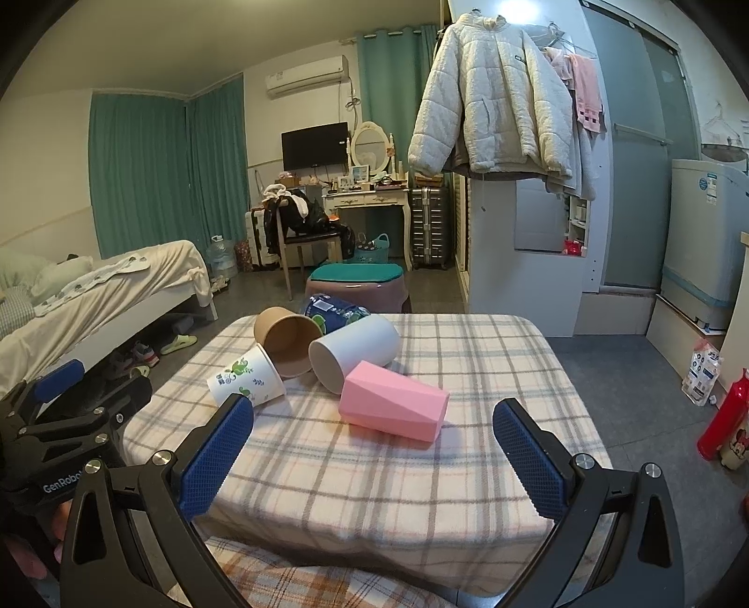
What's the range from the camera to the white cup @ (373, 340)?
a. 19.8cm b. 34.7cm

b.

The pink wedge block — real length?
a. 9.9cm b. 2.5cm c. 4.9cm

a.

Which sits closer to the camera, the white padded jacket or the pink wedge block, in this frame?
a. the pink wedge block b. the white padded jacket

a.

